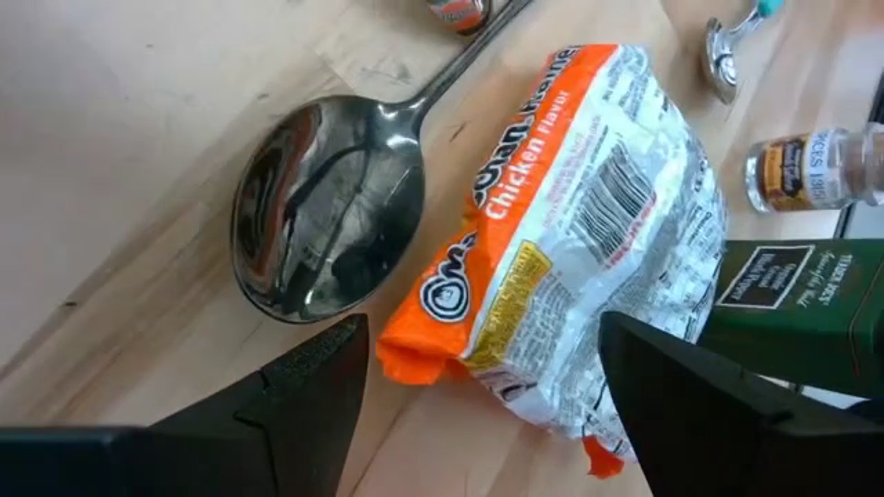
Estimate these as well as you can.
The distance separating the small spice jar from the fingertips is 21.0 cm.
The arm's lateral step to align the jaws with the ramen packet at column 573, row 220 is 2.3 cm to the right.
In the wrist camera view, aligning the jaws with the large spoon takes a move of 3.5 cm to the left and 3.3 cm up.
In my own camera frame, to point at the ramen packet I have to go up.
From the viewpoint of this photo, the ramen packet is 11.6 cm away.
The left/right displacement of the dark green tin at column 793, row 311 relative to the tool tip is 11.1 cm to the right.
In the pointing direction, the distance still to close between the jaws and the dark green tin is 4.3 cm.
